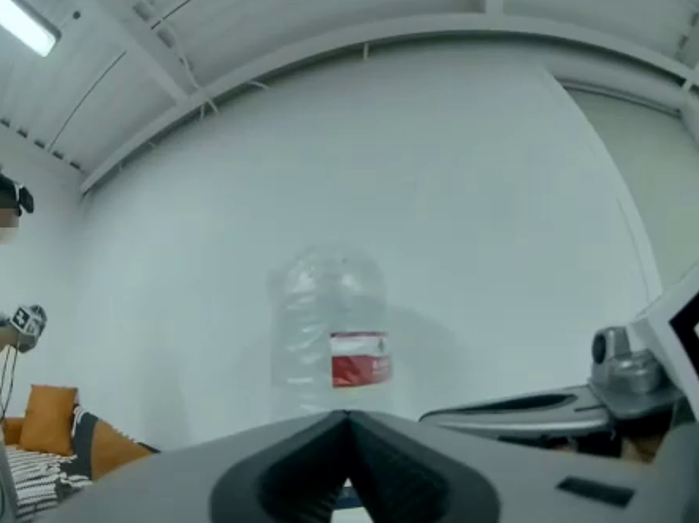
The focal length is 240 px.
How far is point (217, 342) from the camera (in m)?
0.83
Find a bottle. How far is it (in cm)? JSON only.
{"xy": [331, 342], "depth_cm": 41.7}
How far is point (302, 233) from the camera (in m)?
0.84
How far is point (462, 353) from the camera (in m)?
0.61
